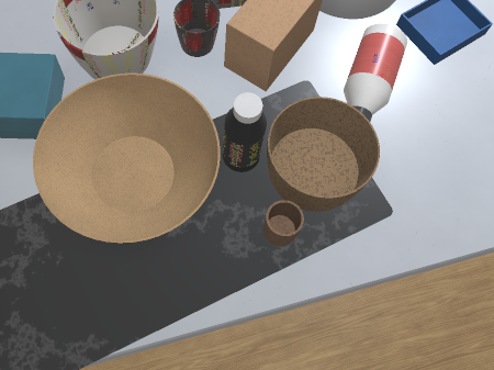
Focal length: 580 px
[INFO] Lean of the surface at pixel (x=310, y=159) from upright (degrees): 90 degrees
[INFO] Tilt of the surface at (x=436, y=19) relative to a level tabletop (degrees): 0 degrees
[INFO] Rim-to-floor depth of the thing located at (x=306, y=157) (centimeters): 6 centimeters
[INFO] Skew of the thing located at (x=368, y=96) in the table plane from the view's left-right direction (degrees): 69 degrees
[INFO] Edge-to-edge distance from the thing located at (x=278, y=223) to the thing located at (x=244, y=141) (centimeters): 6 centimeters
